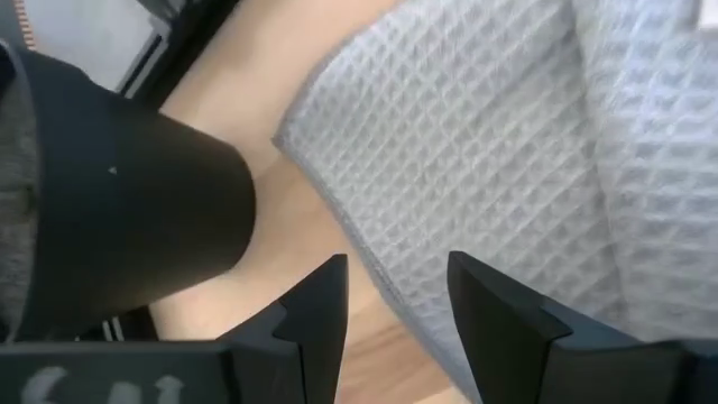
which is nearer, point x=76, y=81 or point x=334, y=374 Point x=334, y=374.
Estimate depth: point x=683, y=21. A rough figure will do. 10 centimetres.
How far away from the viewer does point x=504, y=90 sit? A rough figure will do. 12 centimetres.
Please report the distance between the lens and point x=614, y=25. A rough figure will do. 10 centimetres.
